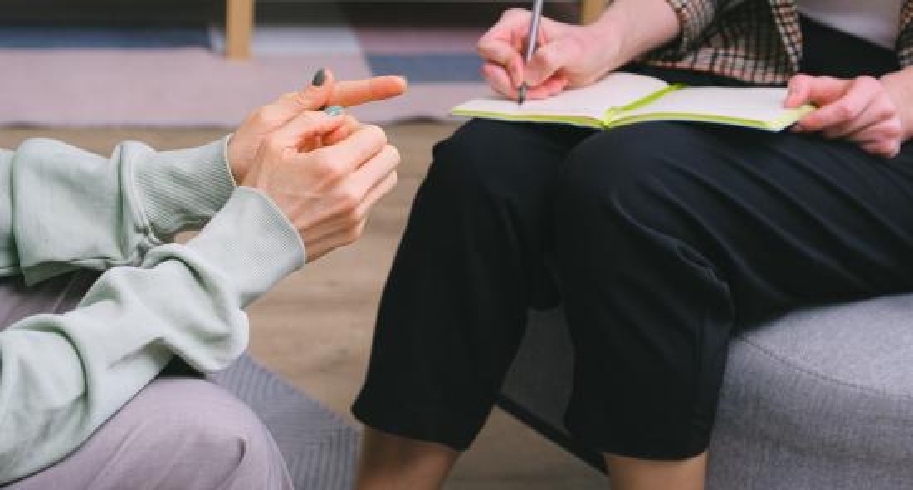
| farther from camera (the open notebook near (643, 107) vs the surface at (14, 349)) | The open notebook near (643, 107) |
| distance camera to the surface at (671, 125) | 1.6 metres |
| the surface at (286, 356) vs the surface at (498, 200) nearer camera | The surface at (498, 200) |
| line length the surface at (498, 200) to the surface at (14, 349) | 0.5 metres |
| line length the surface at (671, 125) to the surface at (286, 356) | 0.6 metres |
